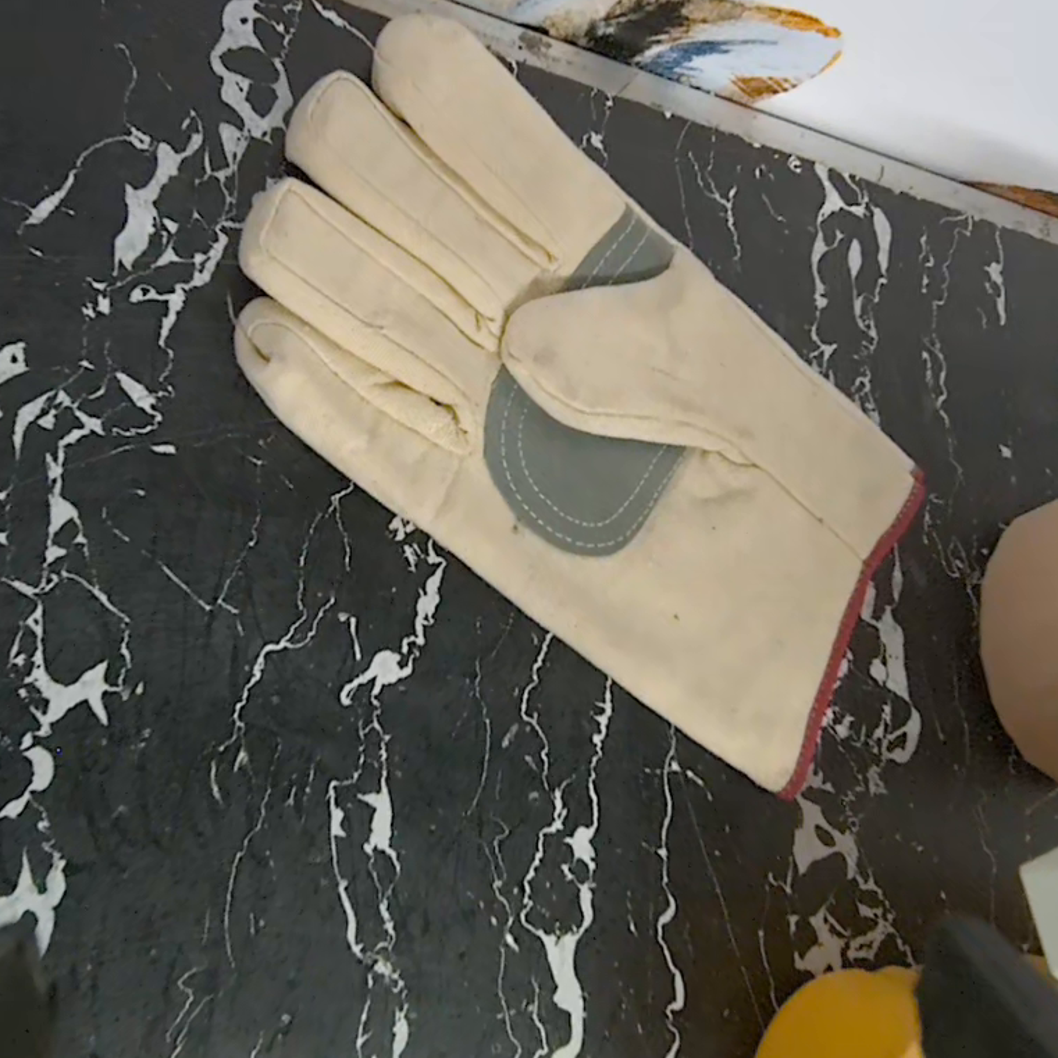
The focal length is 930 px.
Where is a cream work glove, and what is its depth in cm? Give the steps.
Pixel: (510, 357)
Opposite edges: (288, 141), (838, 673)
Span in pixels = √((838 - 288)² + (673 - 141)²) = 765 px
Physical span ≈ 24.3 cm
Distance = focal length · physical span / span in pixels = 930 · 24.3 / 765 = 29.5 cm
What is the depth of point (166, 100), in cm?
27.8
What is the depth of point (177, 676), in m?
0.25
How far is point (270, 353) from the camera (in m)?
0.26
